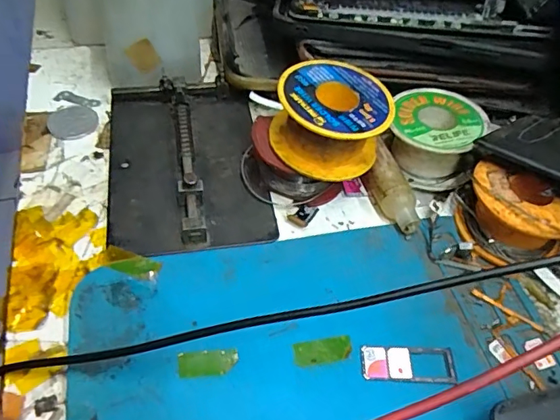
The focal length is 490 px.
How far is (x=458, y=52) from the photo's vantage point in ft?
0.896

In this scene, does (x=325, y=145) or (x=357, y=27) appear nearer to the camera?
(x=325, y=145)

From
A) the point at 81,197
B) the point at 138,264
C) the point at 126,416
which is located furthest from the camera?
the point at 81,197

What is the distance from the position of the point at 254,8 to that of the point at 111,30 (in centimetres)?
10.4

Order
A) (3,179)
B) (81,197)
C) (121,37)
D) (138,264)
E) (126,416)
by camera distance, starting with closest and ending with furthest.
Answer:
(126,416)
(138,264)
(81,197)
(121,37)
(3,179)

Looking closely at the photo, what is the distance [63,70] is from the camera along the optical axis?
12.16 inches

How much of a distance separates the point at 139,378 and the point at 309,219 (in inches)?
4.25

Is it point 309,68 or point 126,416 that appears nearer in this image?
point 126,416

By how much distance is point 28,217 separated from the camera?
23.4 cm

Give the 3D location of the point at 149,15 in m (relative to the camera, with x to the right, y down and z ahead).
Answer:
(-0.069, -0.104, 0.262)

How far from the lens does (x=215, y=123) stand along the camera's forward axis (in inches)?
11.26

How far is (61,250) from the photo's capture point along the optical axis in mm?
225

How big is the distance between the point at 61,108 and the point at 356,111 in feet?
0.578

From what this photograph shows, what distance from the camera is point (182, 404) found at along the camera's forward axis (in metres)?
0.185

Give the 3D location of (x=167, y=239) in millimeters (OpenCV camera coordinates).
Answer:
(-52, 14, 229)

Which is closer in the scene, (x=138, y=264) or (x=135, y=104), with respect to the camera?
(x=138, y=264)

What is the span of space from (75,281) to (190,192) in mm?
64

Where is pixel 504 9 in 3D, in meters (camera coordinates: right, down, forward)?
(0.121, -0.108, 0.263)

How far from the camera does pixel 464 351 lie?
20.5 cm

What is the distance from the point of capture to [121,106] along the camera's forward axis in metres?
0.288

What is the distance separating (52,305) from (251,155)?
0.120 metres

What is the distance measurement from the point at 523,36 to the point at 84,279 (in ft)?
0.835

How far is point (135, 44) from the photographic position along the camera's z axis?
0.274m
